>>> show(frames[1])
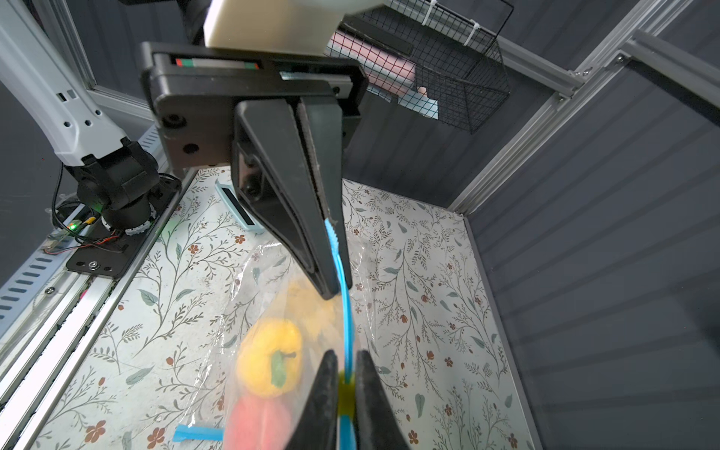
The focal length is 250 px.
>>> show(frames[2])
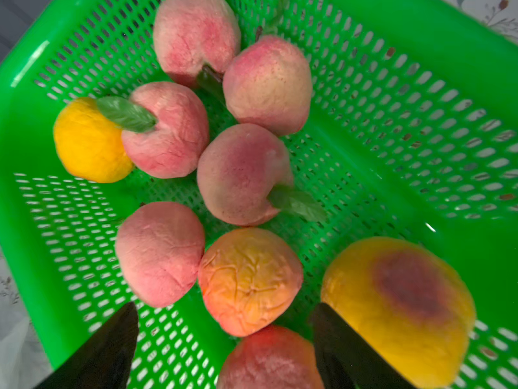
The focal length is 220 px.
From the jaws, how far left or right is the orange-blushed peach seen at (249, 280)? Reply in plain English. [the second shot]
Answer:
In the left-right direction, the orange-blushed peach seen at (249, 280) is displaced from the claw by 0.5 inches right.
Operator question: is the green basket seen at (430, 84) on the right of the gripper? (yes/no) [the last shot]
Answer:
yes
